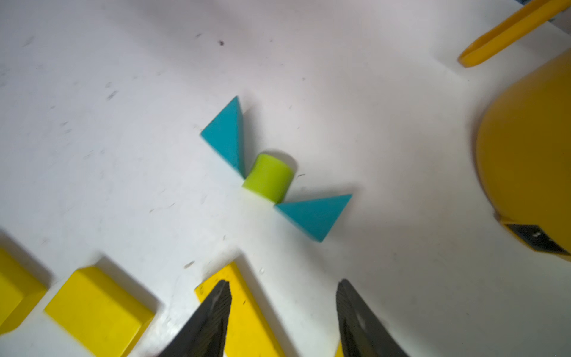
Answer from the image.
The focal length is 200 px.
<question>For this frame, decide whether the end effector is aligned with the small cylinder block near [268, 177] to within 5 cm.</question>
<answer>yes</answer>
